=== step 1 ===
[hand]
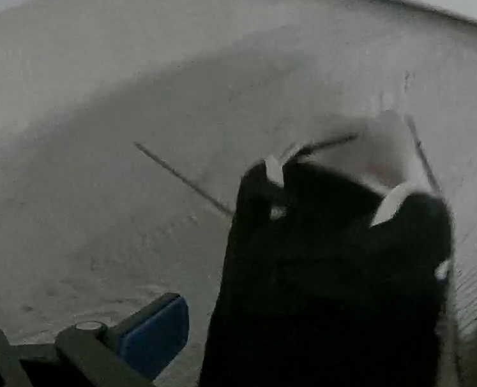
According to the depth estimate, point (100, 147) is 26.4 centimetres from the camera.
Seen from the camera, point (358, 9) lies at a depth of 45.5 centimetres.
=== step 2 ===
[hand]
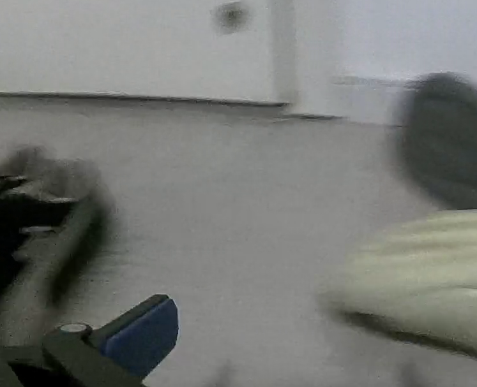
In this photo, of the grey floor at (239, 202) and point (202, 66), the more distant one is point (202, 66).
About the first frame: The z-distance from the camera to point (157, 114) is 29.5 centimetres.
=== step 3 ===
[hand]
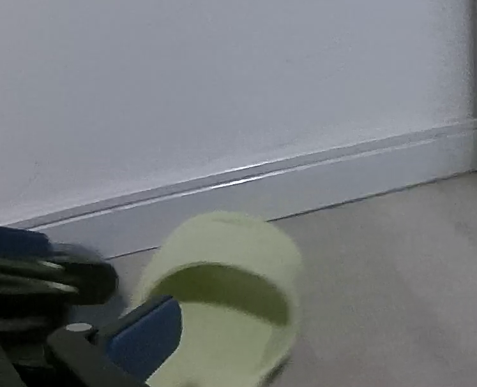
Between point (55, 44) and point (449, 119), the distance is 42.5 centimetres.
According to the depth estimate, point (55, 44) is 40.2 centimetres from the camera.
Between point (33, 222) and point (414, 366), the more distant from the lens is point (33, 222).
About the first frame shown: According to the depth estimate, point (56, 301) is 17.8 centimetres from the camera.
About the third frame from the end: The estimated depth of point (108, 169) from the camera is 24.6 centimetres.
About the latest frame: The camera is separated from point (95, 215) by 45.8 centimetres.
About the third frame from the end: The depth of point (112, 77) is 34.4 centimetres.
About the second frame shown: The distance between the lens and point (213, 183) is 40.7 centimetres.
